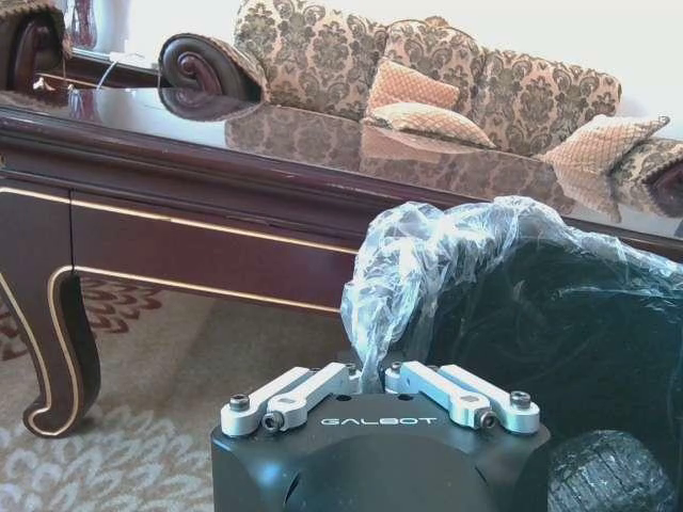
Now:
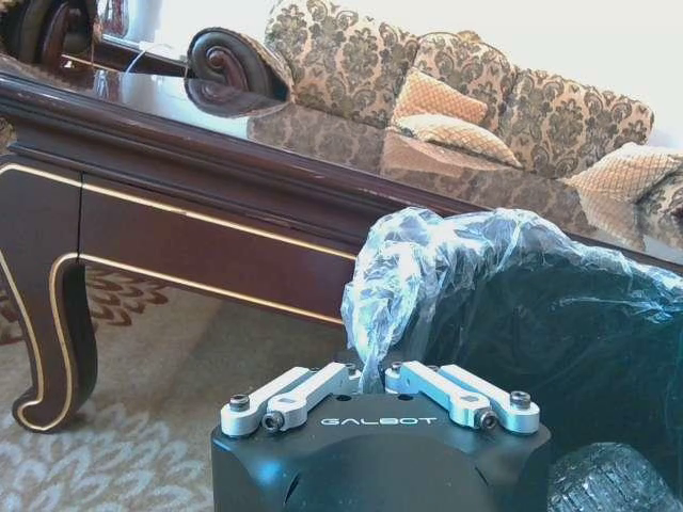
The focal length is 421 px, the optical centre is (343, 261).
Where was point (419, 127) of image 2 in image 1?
[394, 116]
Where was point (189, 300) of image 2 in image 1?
[182, 303]
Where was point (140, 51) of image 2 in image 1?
[111, 62]
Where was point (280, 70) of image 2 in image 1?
[252, 71]
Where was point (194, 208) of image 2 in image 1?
[180, 215]
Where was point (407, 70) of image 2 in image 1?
[378, 61]
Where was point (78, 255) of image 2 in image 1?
[73, 267]
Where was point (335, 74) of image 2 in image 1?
[307, 69]
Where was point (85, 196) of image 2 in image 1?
[75, 212]
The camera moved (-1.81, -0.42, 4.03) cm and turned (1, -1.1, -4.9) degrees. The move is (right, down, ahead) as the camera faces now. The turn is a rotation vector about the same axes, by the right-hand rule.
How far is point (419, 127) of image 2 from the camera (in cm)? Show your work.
Match in image 1: (394, 116)
Lens distortion: small
Without the rotation = (394, 116) rotated by (-1, 1.1, 4.9) degrees = (414, 129)
Parallax in x = 414 - 419 = -5 px, too small to triangulate
Depth by eye ≈ 156.1 cm
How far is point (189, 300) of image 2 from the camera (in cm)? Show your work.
Match in image 1: (182, 303)
Lens distortion: small
Without the rotation = (182, 303) rotated by (-1, 1.1, 4.9) degrees = (188, 297)
Parallax in y = 297 - 300 = -3 px, too small to triangulate
Depth by eye ≈ 103.3 cm
